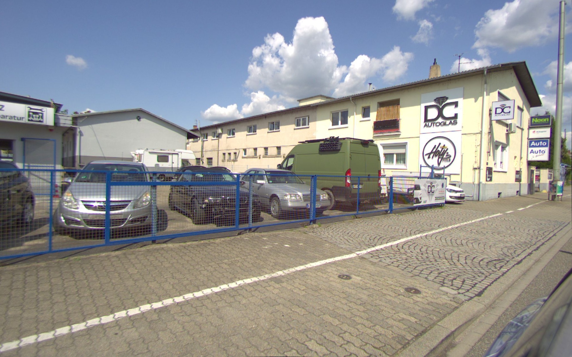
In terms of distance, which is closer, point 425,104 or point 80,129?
point 425,104

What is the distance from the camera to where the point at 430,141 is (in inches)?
747

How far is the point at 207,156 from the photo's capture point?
1692 inches

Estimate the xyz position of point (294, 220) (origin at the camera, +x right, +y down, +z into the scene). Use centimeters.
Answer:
(33, 121, 814)

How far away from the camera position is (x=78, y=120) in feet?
92.2

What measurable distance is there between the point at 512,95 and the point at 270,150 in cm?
2066

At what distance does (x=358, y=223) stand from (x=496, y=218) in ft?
18.0

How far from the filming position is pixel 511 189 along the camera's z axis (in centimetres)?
1998

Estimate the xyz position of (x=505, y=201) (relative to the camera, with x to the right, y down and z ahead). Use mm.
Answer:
(11906, 1375, 15791)

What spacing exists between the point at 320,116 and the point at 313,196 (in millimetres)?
19624

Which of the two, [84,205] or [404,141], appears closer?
[84,205]

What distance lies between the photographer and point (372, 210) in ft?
35.3

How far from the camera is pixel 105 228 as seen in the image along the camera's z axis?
5.35 metres

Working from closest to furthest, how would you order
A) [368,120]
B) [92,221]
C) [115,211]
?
[92,221]
[115,211]
[368,120]

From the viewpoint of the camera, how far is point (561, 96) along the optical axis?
1854 cm

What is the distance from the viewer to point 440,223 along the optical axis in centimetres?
846

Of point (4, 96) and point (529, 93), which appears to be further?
point (4, 96)

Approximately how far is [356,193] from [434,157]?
12571mm

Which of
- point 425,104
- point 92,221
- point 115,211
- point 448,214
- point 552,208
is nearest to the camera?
point 92,221

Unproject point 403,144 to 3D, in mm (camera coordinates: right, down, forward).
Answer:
(8482, -2080, 20612)

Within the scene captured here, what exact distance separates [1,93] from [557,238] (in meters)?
80.5

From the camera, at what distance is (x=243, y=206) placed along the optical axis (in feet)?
21.6

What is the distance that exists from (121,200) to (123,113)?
97.7ft
